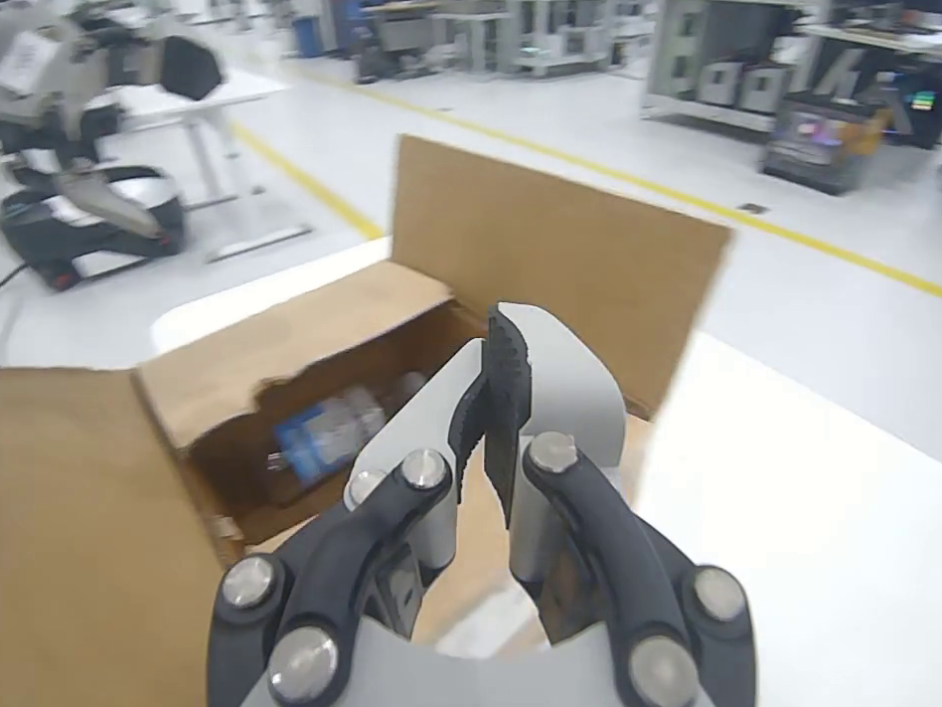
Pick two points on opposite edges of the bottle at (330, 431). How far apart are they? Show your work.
Real size ≈ 17.1 cm
Edges: (266, 475), (418, 373)
Size in the image = sqrt((418 - 266)^2 + (475 - 373)^2) = 183 px
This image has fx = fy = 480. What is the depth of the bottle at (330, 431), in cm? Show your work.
Distance from the camera = focal length * real size / size in the image = 480 * 17.1 / 183 = 44.9 cm
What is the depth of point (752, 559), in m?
0.387
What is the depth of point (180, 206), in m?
2.100
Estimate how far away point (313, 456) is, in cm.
42.8
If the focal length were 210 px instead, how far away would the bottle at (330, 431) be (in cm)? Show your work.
Distance from the camera = focal length * real size / size in the image = 210 * 17.1 / 183 = 19.6 cm
